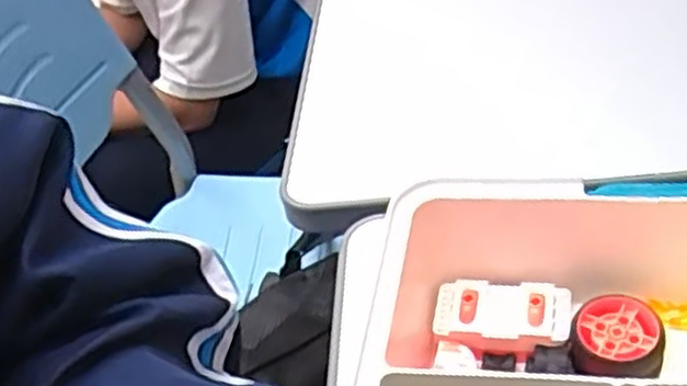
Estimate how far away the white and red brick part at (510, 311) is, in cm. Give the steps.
Edges: (435, 308), (572, 315)
Real size ≈ 6.4 cm
Apparent size = sqrt((572 - 435)^2 + (315 - 308)^2) = 137 px
Focal length ≈ 820 px
Distance from the camera = focal length * real size / apparent size = 820 * 6.4 / 137 = 38.3 cm
